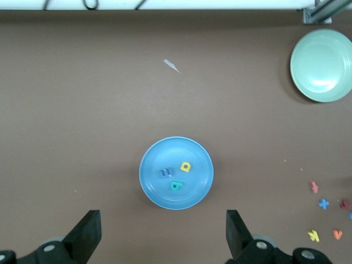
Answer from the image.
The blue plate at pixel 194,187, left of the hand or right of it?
right
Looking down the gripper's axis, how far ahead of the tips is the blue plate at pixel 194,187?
approx. 0.416 m
